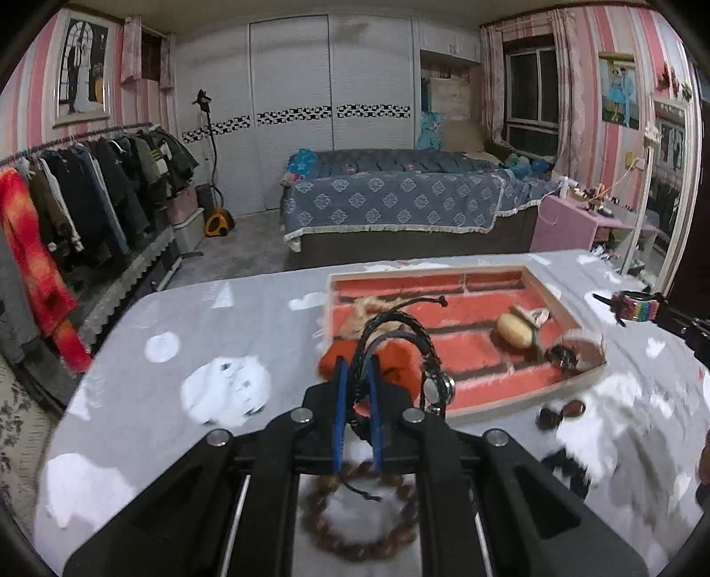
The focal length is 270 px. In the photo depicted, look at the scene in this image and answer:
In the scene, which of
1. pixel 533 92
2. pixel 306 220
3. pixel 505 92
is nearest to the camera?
pixel 306 220

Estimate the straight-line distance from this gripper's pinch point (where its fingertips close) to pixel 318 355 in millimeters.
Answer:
188

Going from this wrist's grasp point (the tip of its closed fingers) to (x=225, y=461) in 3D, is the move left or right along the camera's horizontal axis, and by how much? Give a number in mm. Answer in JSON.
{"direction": "left", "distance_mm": 33}

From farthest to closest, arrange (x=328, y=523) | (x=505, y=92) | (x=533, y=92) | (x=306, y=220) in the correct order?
(x=505, y=92)
(x=533, y=92)
(x=306, y=220)
(x=328, y=523)

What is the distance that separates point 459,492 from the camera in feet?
0.144

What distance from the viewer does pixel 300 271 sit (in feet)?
1.533

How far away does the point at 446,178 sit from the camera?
136.8 centimetres

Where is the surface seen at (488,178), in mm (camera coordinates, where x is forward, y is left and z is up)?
(1413, -808, 681)

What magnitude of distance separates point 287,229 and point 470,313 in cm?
114.9

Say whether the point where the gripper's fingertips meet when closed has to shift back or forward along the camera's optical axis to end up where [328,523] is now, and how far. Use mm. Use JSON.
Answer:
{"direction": "forward", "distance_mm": 22}

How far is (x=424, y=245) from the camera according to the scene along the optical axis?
1.560m

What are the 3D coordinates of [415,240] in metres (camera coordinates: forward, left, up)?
(1.532, -0.345, 0.291)

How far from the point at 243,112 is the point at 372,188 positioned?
7.828 feet

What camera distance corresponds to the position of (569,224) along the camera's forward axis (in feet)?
4.244

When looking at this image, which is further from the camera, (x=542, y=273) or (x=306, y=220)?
(x=306, y=220)

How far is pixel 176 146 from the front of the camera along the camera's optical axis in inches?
66.23

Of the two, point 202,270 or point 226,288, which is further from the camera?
point 202,270

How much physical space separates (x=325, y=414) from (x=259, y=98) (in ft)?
11.300

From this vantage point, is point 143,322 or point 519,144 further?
point 519,144

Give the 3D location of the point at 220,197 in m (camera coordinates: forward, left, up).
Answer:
(2.755, 1.551, 1.080)

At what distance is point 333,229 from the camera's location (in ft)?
4.598

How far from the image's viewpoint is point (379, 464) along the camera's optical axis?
6.4cm

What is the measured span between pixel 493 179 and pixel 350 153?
1.901 m

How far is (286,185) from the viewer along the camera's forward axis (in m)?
2.195

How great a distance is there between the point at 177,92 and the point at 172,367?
3.631 meters

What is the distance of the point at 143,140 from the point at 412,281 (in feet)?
6.961

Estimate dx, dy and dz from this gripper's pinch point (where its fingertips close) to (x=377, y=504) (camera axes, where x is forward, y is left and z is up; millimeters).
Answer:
(37, -18, -134)
